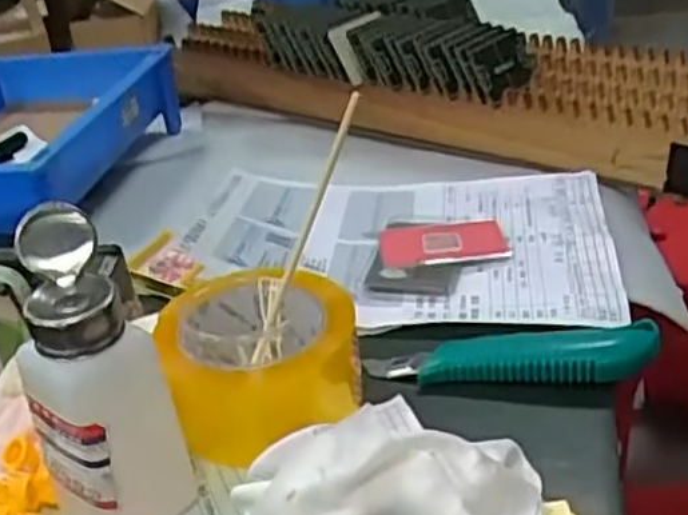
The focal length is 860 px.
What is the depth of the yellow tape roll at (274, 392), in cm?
47.3
